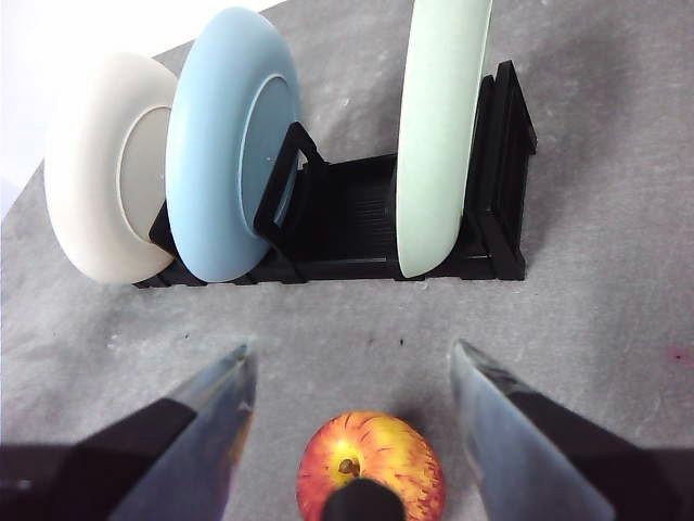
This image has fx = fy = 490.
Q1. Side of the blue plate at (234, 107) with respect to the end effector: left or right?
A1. Left

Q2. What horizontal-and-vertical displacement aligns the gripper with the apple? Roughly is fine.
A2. 0.00 m to the right and 0.10 m down

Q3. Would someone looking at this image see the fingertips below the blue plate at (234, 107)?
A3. Yes

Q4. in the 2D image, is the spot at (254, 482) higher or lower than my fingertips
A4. Lower

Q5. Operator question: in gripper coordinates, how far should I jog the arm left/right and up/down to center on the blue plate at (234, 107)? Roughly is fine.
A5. 0.07 m to the left and 0.05 m up

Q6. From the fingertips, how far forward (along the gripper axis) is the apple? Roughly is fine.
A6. 0.08 m

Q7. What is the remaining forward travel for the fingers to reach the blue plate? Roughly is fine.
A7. 0.19 m

